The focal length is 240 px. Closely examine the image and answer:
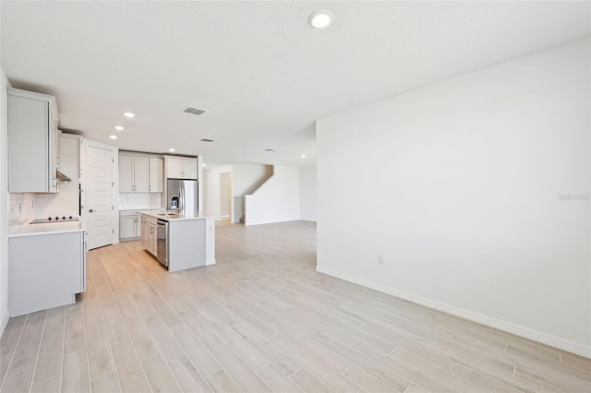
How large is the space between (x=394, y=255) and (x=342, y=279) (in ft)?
3.08

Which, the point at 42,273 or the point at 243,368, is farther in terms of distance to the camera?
the point at 42,273

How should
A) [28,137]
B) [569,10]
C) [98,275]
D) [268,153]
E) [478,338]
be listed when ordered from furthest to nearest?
1. [268,153]
2. [98,275]
3. [28,137]
4. [478,338]
5. [569,10]

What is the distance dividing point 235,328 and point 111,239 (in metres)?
5.31

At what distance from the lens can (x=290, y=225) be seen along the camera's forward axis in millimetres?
9367

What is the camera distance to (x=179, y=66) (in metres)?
2.34

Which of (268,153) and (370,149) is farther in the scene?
(268,153)

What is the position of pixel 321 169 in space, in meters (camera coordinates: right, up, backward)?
(0.43, 0.45, -4.00)

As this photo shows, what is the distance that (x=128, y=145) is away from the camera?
5879mm

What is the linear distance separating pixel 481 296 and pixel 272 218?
326 inches

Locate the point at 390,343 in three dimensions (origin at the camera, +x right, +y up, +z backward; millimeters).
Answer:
(834, -1298, -2145)

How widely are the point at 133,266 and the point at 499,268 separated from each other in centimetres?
529

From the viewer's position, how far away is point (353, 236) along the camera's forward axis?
3.57 meters

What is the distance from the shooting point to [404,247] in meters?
3.03

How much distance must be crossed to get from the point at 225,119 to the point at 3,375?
11.6 feet

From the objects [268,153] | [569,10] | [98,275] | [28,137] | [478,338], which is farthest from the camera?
[268,153]

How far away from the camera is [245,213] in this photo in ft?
31.9

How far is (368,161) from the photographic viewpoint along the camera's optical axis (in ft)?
11.0

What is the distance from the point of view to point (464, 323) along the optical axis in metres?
2.46

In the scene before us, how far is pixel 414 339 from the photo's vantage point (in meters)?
2.21

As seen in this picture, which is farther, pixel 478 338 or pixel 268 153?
pixel 268 153

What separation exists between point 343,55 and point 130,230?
6714mm

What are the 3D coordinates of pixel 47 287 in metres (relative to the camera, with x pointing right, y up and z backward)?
(-2.83, -1.04, -2.78)
